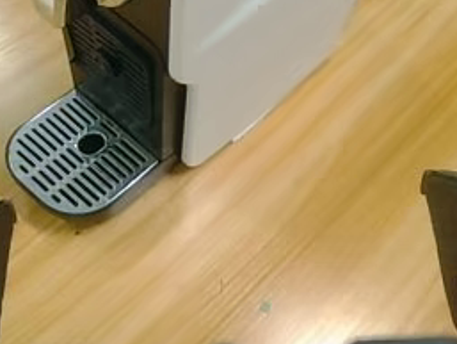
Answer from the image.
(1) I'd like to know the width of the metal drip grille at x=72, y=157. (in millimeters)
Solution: The metal drip grille at x=72, y=157: about 81 millimeters.
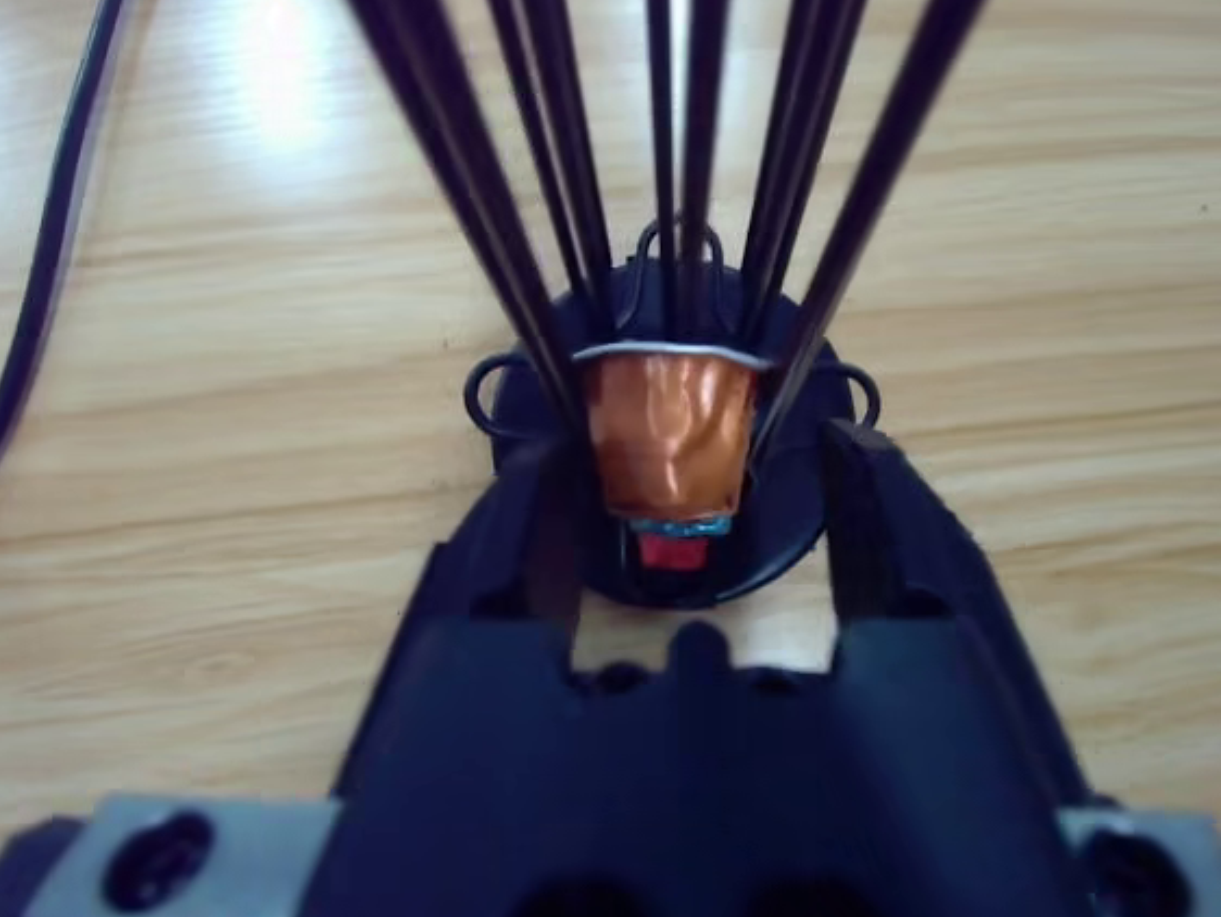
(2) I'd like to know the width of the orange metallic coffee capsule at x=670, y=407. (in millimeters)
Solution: The orange metallic coffee capsule at x=670, y=407: about 27 millimeters.
